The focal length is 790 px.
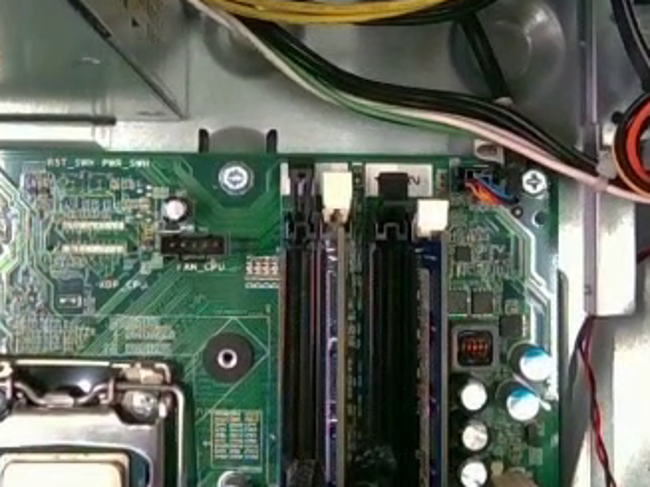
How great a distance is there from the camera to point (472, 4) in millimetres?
167

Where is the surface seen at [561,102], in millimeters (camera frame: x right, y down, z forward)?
(61, -36, 203)

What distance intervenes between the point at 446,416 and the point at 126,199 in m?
0.09

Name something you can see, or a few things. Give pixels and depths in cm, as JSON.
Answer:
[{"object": "ram", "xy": [344, 358], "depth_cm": 17.8}, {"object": "socket", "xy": [62, 486], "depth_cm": 18.4}]

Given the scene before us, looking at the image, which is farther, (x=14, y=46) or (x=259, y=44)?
(x=259, y=44)

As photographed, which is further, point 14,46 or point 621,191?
point 621,191

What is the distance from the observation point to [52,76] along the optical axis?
0.14 meters

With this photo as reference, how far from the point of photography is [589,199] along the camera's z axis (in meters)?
0.20

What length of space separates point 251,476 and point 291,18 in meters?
0.11

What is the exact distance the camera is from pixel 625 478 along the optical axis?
0.21 m

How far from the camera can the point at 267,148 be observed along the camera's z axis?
199mm

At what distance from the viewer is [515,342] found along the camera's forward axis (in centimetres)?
19.1

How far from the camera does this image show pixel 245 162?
190 mm

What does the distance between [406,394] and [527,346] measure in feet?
0.10

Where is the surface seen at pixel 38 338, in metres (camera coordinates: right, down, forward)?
(-0.069, 0.023, 0.188)

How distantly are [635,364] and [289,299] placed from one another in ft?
0.32

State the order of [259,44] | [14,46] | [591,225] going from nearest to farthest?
[14,46], [259,44], [591,225]

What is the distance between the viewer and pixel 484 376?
188 millimetres
